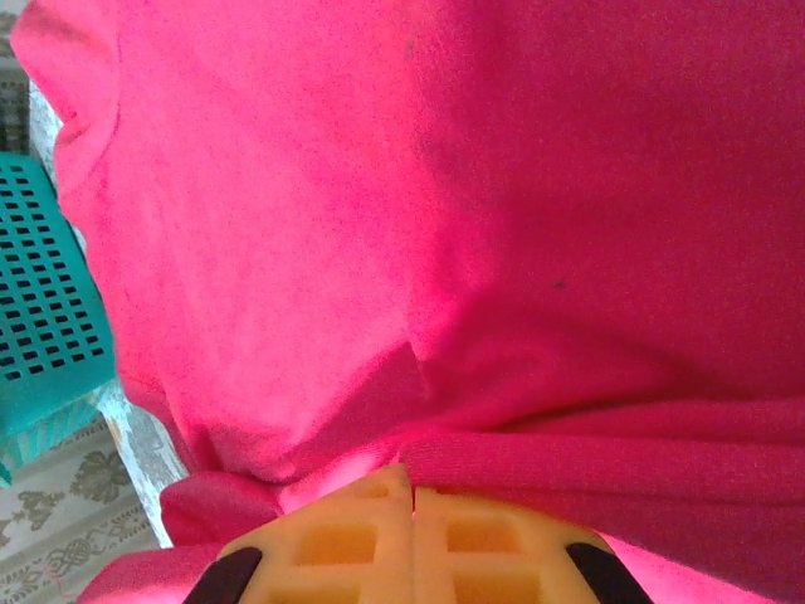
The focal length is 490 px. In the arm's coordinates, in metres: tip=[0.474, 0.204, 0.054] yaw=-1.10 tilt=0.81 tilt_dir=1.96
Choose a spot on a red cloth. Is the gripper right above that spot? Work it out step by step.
Red cloth: pixel (482, 244)
Where the gripper would land: (515, 415)
Offset right in the image ≈ -0.013 m
Offset up in the image ≈ 0.039 m
Image right, in the arm's axes = (cos(yaw), sin(yaw)) = (cos(-1.10), sin(-1.10)) = (0.454, -0.891)
Image up, in the arm's axes = (-sin(yaw), cos(yaw)) = (0.891, 0.454)
Move = offset right × image right + offset up × image up = -0.013 × (0.454, -0.891) + 0.039 × (0.891, 0.454) = (0.029, 0.029) m
Target = tip + move = (0.474, 0.204) + (0.029, 0.029) = (0.503, 0.233) m
Length of the move = √(0.029² + 0.029²) = 0.041 m
Lined up (within 0.02 m)? 0.041 ≥ 0.02, so no
